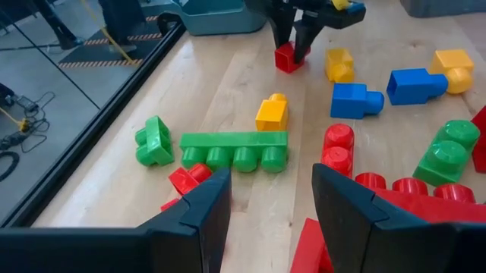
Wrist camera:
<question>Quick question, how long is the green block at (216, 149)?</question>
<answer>11.7 cm.</answer>
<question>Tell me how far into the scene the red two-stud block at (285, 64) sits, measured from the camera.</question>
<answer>38.8 cm or so.</answer>
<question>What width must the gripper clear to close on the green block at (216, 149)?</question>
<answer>About 3.8 cm across.</answer>
